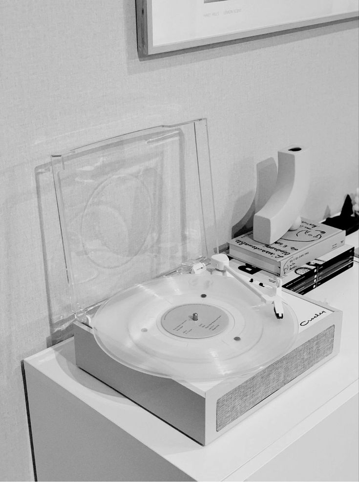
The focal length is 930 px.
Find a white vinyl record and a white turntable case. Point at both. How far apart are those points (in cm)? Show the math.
White vinyl record: at (193, 329), depth ≈ 133.3 cm
White turntable case: at (147, 241), depth ≈ 149.0 cm
Offset in the image plane ≈ 14.5 cm
Depth offset = 149.0 − 133.3 = 15.7 cm
Straight-line distance = √(offset in the image plane² + depth offset²) = √(14.5² + 15.7²) = 21.4 cm
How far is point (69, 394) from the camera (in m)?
1.35
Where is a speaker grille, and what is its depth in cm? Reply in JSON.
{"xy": [273, 377], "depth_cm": 130.8}
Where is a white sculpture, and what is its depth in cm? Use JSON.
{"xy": [284, 196], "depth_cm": 162.9}
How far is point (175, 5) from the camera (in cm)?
141.6
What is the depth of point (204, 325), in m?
1.34
